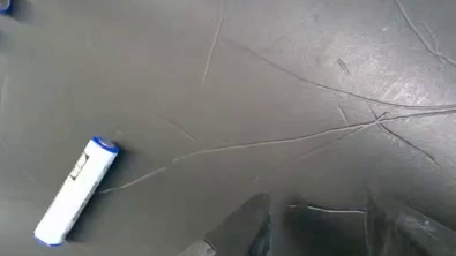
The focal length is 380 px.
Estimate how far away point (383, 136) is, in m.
0.115
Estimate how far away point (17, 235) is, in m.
0.152
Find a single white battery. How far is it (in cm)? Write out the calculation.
Location: (75, 192)
Opposite edges: (45, 244), (108, 139)
Apparent span = √((108 - 45)² + (244 - 139)²) = 122 px
True span ≈ 4.4 cm
Distance from the camera = focal length × true span / apparent span = 380 × 4.4 / 122 = 13.7 cm
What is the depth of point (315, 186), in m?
0.120
